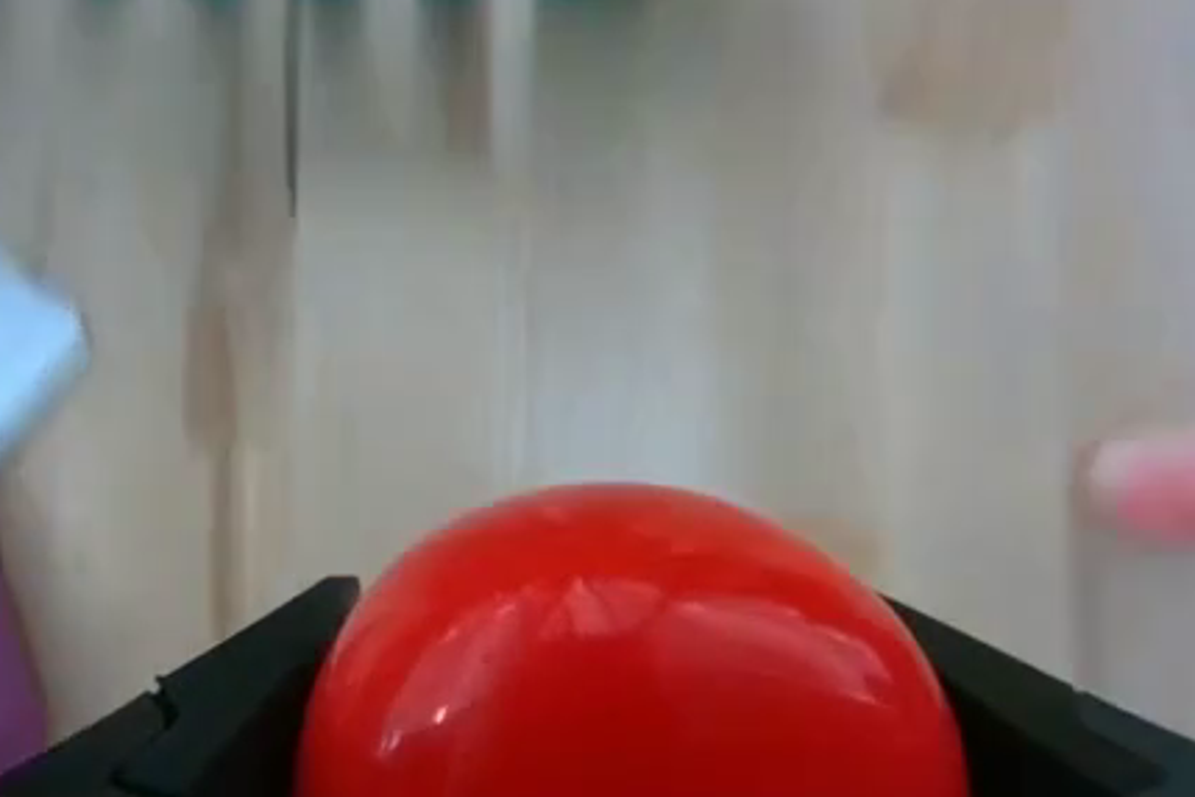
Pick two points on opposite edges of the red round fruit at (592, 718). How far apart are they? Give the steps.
Physical size ≈ 4.9 cm
Edge pixels: (307, 718), (951, 718)
Size in pixels = 951 − 307 = 644 px
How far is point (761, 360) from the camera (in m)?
0.204
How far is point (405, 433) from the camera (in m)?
0.200
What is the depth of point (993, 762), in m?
0.070
